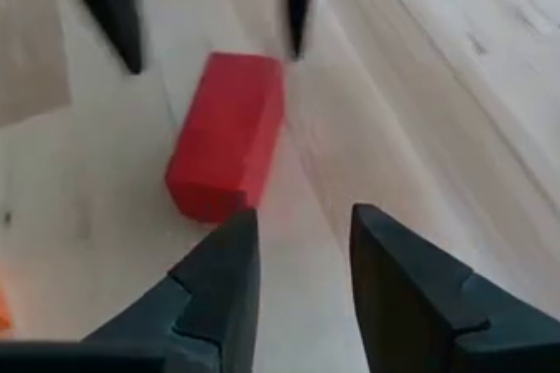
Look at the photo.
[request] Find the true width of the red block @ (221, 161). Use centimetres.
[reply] 3.6cm
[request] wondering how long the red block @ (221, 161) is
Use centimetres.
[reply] 6.7cm
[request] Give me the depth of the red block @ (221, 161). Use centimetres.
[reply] 18.9cm
